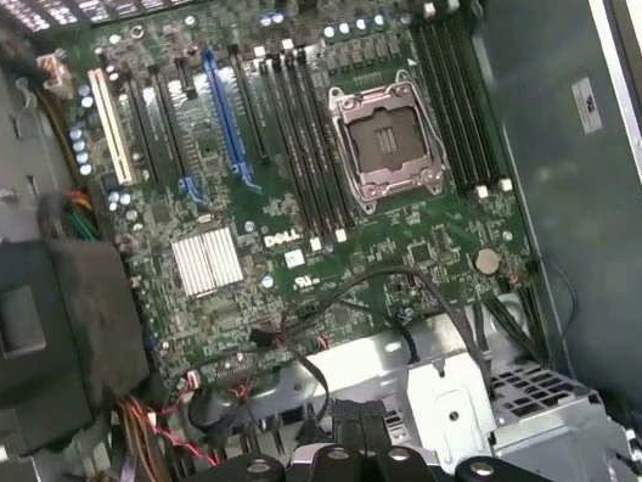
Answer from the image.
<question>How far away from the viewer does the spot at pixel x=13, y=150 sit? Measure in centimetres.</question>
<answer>29.3</answer>
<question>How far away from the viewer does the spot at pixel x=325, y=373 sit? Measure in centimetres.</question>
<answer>38.4</answer>
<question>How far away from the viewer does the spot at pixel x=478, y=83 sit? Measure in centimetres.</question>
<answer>38.3</answer>
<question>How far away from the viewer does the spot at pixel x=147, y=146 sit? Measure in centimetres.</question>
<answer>36.3</answer>
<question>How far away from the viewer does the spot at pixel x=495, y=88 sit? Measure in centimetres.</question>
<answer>37.7</answer>
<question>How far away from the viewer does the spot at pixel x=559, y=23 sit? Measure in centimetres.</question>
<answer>27.2</answer>
